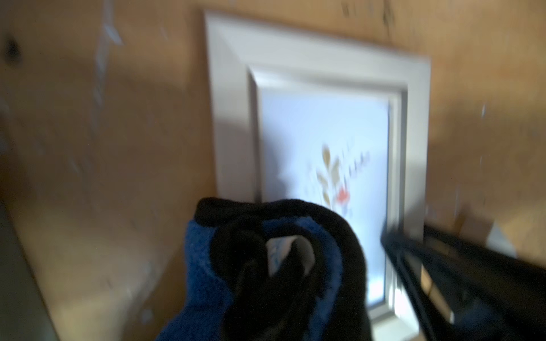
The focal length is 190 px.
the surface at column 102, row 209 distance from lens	89 mm
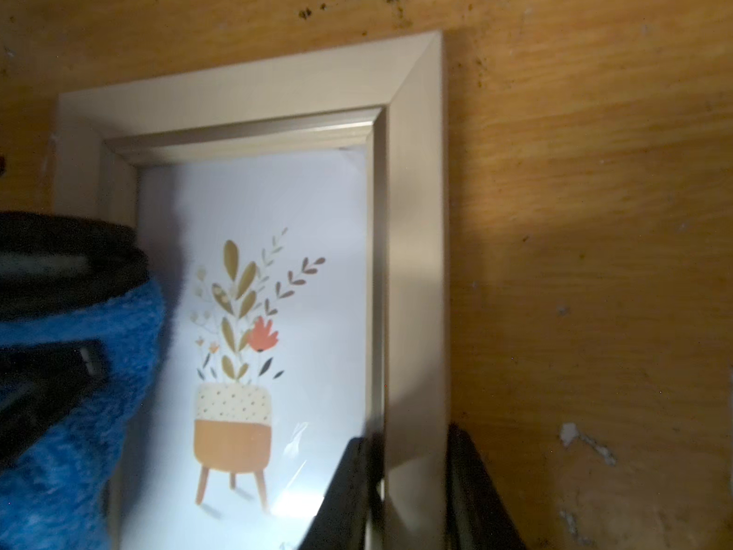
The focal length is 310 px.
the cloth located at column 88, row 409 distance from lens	100 mm
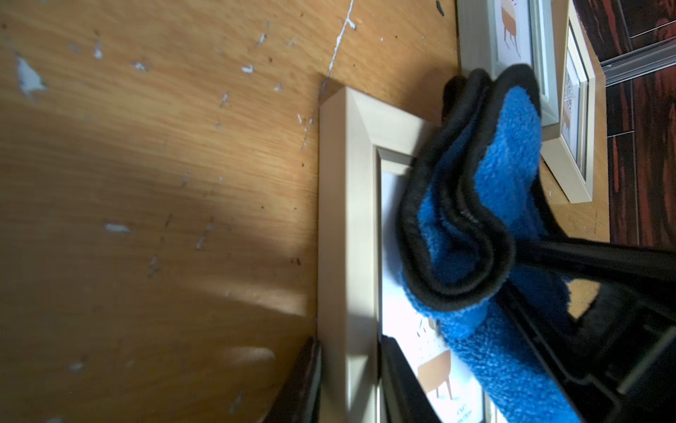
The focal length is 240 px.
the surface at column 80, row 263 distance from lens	61 mm
